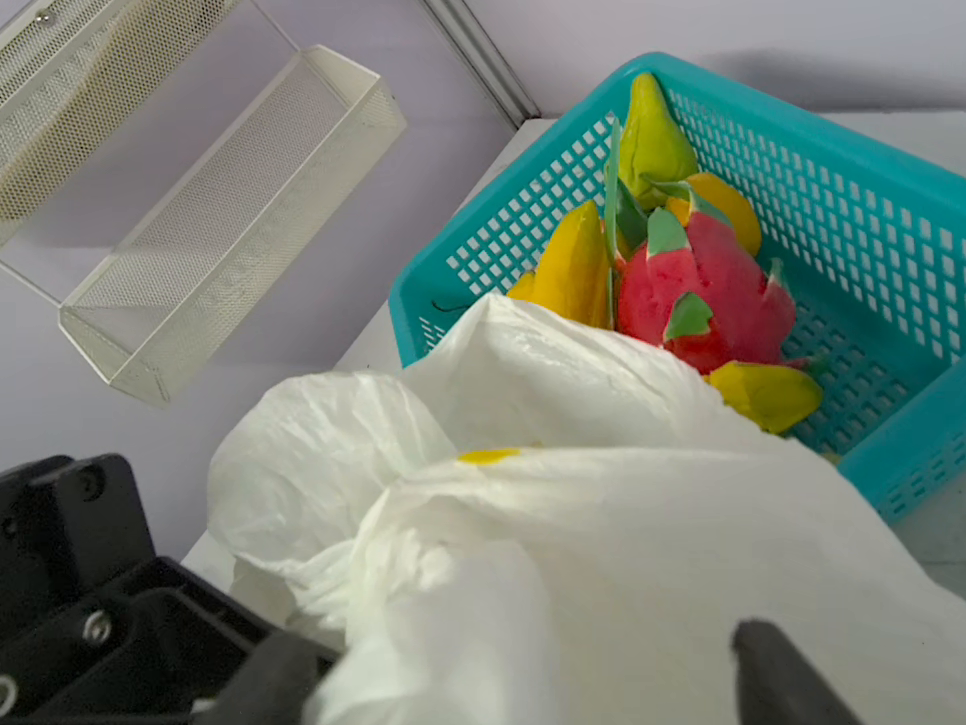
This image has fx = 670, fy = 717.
To get the dragon fruit at pixel column 698, row 304 centred in the shot as soon as possible, should the camera turn left or right?
Options: right | left
right
Which vertical line of a 3x3 composition grid lies closer to the teal basket at pixel column 938, row 279: right or left?
Options: right | left
right
